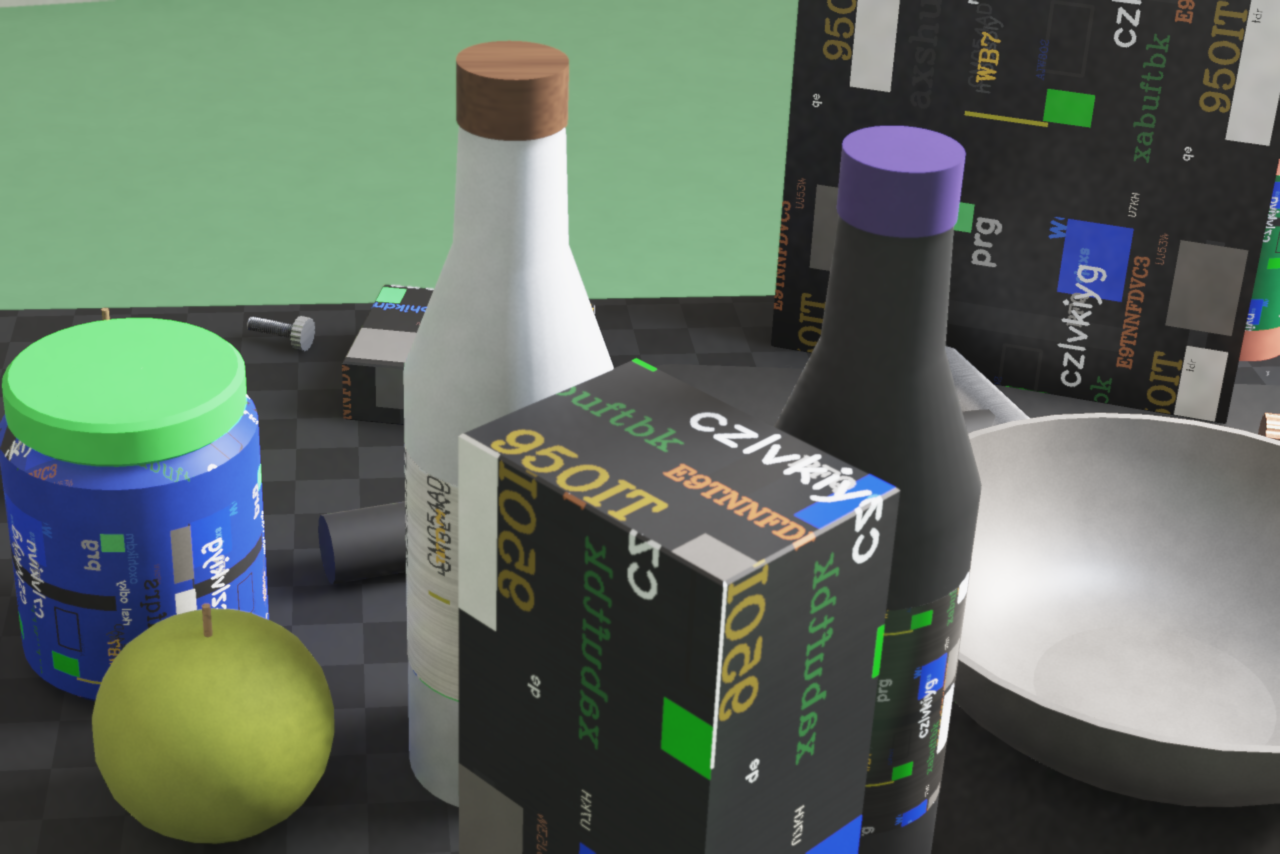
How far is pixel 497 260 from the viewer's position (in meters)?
0.580

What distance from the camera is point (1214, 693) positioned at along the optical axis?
2.356 ft

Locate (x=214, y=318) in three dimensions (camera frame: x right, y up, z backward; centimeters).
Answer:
(-18.6, 4.7, -93.7)

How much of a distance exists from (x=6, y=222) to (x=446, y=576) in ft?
8.481

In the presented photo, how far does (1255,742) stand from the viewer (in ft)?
2.282

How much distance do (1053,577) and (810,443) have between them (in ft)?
0.799

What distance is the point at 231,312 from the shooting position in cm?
94.3

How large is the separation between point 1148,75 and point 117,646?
0.444 m

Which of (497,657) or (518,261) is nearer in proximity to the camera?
(497,657)

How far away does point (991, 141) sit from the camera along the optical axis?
86.2 centimetres

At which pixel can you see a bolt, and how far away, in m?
[294, 331], 0.906 m

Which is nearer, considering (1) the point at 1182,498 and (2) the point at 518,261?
(2) the point at 518,261

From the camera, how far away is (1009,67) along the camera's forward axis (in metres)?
0.846

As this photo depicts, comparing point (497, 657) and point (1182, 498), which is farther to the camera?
point (1182, 498)

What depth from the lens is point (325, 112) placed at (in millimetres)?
3456

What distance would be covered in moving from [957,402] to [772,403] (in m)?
0.338

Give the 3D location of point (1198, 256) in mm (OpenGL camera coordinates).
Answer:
(224, 68, -859)

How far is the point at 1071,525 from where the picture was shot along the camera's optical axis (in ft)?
2.533
